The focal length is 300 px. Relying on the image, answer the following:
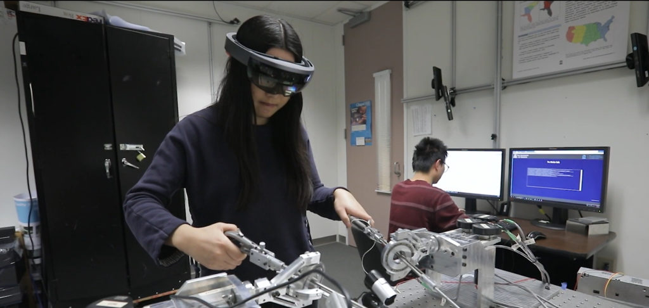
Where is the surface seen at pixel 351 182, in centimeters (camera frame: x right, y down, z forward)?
(34, 36, 376)

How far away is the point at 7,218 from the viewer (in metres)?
2.22

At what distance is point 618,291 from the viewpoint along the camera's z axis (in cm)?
99

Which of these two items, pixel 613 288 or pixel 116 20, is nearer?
pixel 613 288

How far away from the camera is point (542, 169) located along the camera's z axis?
189 centimetres

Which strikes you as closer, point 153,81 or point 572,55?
point 572,55

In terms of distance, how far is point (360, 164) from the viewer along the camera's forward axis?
3623mm

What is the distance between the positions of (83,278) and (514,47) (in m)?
3.50

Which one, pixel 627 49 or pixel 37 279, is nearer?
pixel 627 49

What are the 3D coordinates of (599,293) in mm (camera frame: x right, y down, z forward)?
(956, 483, 1036)

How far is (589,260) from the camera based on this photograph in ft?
5.65

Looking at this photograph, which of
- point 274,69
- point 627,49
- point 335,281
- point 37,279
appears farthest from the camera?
point 37,279

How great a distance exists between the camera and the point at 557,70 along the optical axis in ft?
6.57

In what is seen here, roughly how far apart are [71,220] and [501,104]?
3215 millimetres

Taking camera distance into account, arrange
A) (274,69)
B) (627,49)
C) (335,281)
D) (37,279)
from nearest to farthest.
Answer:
(335,281) → (274,69) → (627,49) → (37,279)

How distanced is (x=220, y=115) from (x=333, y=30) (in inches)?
134

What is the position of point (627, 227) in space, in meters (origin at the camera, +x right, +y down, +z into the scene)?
(1.80, 0.43, 1.77)

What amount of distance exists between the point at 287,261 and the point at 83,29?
225 centimetres

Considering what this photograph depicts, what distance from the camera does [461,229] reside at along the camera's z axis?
904 mm

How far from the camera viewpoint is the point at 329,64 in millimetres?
3865

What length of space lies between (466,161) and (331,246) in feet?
7.00

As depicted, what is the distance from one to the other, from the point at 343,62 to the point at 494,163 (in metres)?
2.30

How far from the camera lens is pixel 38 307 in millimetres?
2143
